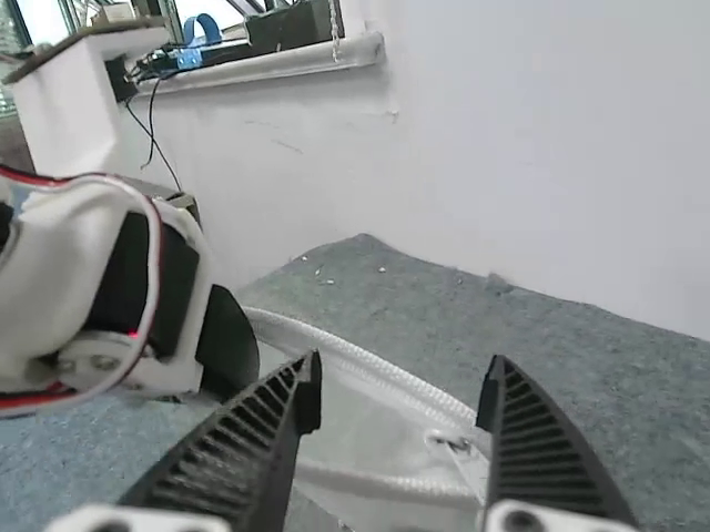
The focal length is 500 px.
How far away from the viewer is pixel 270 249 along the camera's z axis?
97.8cm

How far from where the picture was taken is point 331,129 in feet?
2.258

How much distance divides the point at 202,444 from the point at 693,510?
302 millimetres

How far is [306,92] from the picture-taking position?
700 millimetres

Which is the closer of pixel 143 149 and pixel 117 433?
pixel 117 433

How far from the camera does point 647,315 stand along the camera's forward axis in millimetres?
436

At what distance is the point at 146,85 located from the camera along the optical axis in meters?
1.098

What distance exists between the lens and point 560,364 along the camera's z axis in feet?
1.343

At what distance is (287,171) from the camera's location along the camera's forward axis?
0.818 meters

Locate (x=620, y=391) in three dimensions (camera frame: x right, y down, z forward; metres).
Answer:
(0.187, 0.092, 0.371)

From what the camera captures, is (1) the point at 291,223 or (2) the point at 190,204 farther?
(2) the point at 190,204

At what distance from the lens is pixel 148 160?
1.372 metres

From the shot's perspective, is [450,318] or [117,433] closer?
[117,433]

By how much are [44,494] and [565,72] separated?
530 mm

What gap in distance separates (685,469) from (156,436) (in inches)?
15.29

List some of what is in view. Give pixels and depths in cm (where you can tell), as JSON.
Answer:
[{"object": "pouch", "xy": [366, 444]}, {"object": "white wall", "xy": [533, 133], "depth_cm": 45.8}]

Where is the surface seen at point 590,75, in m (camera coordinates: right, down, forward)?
(0.179, -0.152, 0.401)

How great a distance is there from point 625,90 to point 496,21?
0.132 m
